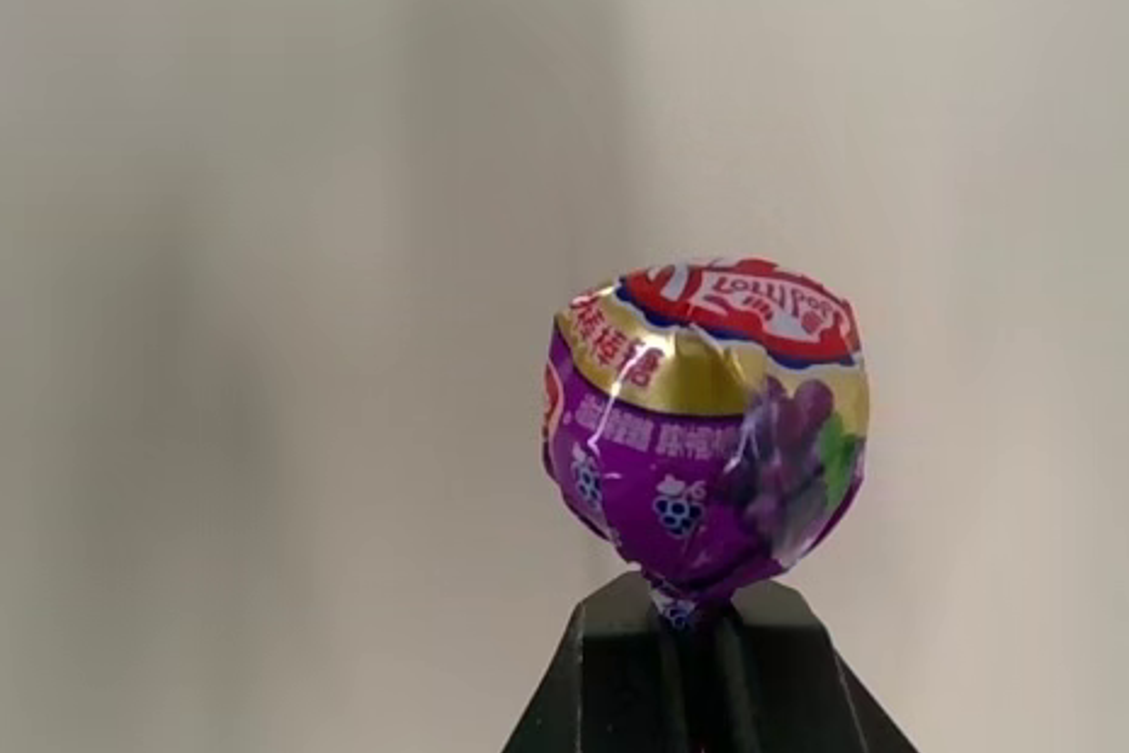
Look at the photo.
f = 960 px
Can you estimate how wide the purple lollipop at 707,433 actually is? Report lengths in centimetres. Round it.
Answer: 3 cm
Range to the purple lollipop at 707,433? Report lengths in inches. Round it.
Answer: 3 in
